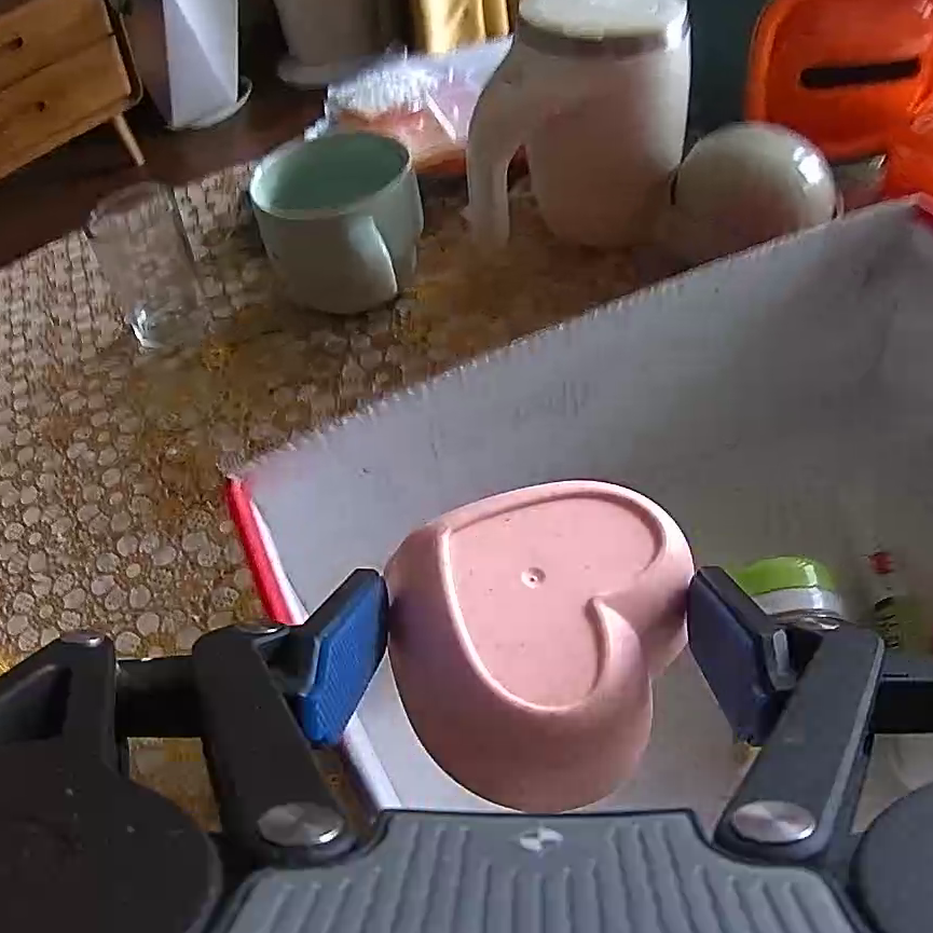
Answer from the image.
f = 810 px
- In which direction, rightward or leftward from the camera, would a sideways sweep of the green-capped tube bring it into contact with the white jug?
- Leftward.
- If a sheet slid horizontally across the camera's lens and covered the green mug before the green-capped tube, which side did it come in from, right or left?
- Left.
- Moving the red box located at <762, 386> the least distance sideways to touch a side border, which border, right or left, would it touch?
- Right.
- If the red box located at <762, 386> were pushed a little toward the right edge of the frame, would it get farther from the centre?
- Yes.
